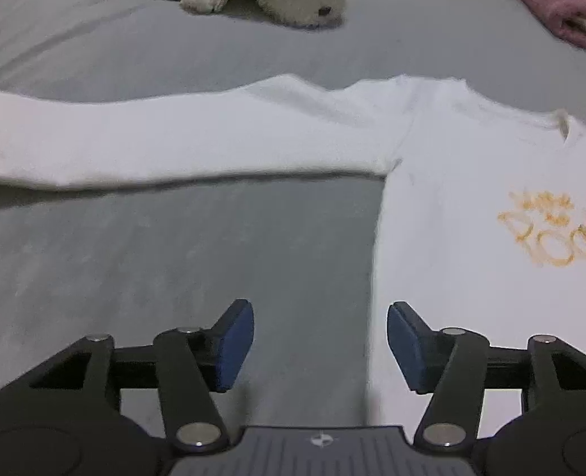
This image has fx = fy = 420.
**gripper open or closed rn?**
open

**I'd like the distance from the camera to point (558, 86). Roughly is fine.**
approximately 516 mm

**Which object, point (87, 294) or point (402, 322), has more distance to the camera?**
point (87, 294)

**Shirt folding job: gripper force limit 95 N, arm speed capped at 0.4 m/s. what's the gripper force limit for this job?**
The gripper force limit is 95 N.

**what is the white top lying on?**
The white top is lying on a grey sheet.

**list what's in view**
white long-sleeved top, grey sheet, part of a plush toy, reddish fabric, black gripper

